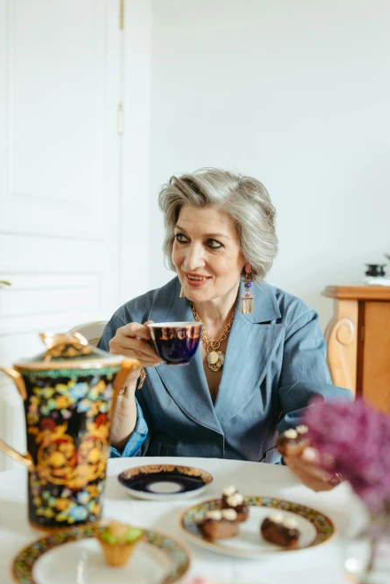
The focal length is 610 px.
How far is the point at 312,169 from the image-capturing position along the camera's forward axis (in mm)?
2769

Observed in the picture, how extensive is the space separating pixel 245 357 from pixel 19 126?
47.4 inches

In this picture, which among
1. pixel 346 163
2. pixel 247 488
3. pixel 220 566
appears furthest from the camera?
pixel 346 163

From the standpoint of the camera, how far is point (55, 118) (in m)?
2.34

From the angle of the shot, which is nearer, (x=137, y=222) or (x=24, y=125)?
(x=24, y=125)

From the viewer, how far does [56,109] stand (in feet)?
7.71

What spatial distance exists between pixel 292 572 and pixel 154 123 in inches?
104

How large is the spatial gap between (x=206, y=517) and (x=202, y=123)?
2.46 metres

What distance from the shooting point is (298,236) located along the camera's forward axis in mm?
2785

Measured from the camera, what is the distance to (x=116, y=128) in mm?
2750

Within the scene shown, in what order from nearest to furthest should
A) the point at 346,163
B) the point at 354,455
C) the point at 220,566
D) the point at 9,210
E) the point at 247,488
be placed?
1. the point at 354,455
2. the point at 220,566
3. the point at 247,488
4. the point at 9,210
5. the point at 346,163

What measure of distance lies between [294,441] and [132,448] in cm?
61

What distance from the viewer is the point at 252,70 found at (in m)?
2.88

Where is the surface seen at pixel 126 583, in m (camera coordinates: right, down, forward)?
(-0.07, 0.31, 0.64)

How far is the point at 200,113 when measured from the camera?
9.78 feet

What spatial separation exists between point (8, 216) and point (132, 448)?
1.02 meters

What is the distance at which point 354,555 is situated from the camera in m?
0.57

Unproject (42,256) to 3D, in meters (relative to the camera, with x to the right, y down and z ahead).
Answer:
(-0.56, -0.13, 2.25)

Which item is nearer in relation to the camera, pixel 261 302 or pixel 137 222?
pixel 261 302

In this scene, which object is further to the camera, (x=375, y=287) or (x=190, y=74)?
(x=190, y=74)

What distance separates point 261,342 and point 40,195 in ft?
3.65

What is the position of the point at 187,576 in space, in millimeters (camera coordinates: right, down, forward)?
(-8, 296, 633)

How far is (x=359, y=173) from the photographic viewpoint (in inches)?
106
